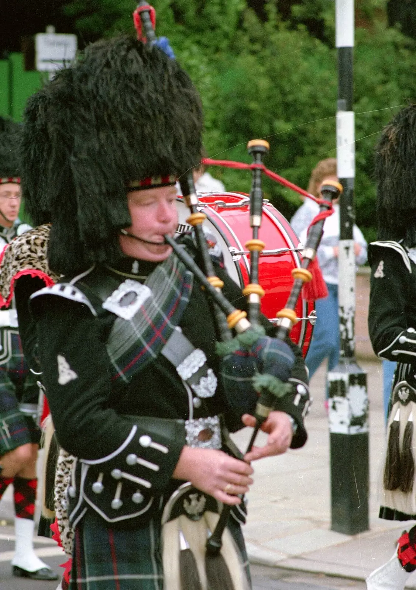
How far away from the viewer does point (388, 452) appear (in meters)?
7.81

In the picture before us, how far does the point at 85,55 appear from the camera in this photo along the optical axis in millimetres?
4862

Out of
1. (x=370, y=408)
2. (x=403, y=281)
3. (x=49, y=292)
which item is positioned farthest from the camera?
(x=370, y=408)

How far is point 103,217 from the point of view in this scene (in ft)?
15.2

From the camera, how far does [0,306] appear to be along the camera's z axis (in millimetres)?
8651

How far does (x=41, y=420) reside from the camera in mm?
8352

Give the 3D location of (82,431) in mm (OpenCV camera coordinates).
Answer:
(-289, 316, 4410)

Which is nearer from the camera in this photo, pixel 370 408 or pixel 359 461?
pixel 359 461

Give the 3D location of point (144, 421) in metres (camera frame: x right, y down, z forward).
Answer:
(-0.15, 0.30, 4.57)

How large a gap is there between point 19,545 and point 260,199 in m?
4.83

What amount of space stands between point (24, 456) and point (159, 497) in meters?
4.18

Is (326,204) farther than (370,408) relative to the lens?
No

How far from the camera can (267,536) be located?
33.2 ft

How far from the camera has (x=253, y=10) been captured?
44.9 ft

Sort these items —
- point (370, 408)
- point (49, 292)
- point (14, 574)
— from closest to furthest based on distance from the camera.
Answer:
point (49, 292)
point (14, 574)
point (370, 408)

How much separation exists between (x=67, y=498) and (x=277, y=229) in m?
2.95

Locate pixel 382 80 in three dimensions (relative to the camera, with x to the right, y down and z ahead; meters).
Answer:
(1.02, -1.26, 11.20)

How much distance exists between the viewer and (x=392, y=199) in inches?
308

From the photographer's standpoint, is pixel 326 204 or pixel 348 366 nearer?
pixel 326 204

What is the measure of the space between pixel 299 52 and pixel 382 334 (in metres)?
3.59

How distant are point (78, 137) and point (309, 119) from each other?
5183 millimetres

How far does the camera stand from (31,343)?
602cm

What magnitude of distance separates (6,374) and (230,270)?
1877mm
